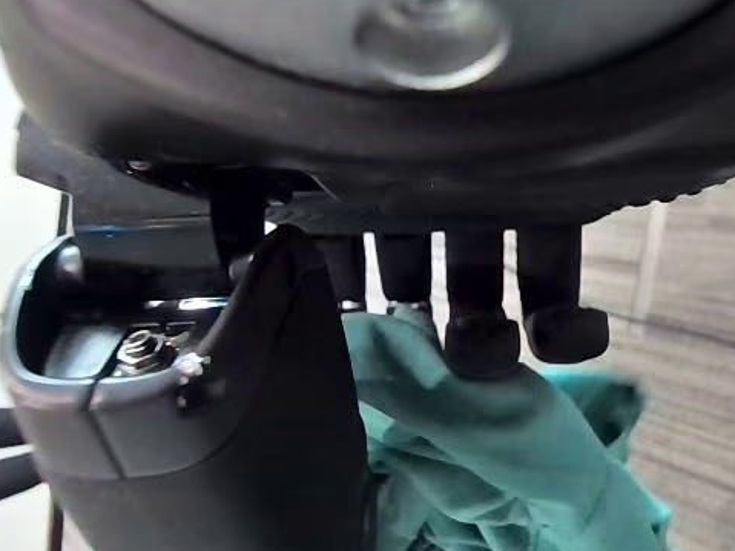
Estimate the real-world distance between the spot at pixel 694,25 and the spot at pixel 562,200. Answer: Approximately 3.2 cm.
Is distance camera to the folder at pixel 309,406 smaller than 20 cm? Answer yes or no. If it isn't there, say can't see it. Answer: can't see it
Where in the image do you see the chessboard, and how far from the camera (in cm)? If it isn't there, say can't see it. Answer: can't see it
